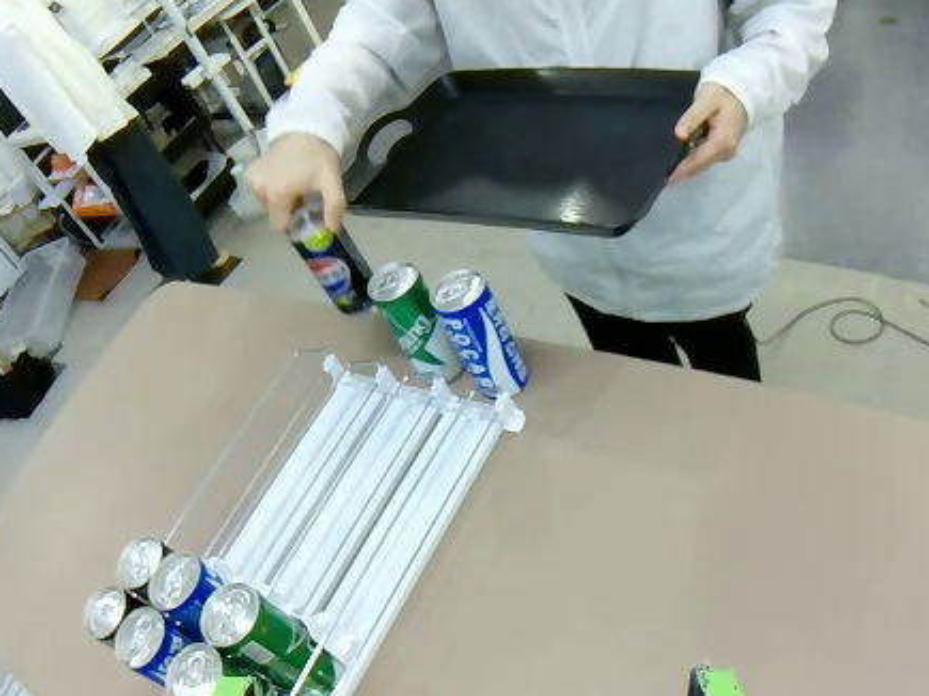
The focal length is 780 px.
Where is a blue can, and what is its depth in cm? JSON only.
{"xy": [470, 312], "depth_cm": 67.4}
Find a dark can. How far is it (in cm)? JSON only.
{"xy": [146, 639], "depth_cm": 54.5}
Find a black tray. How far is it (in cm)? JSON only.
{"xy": [513, 116], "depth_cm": 67.2}
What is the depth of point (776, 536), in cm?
57.5
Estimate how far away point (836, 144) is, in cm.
201.0
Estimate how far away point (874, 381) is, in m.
1.550
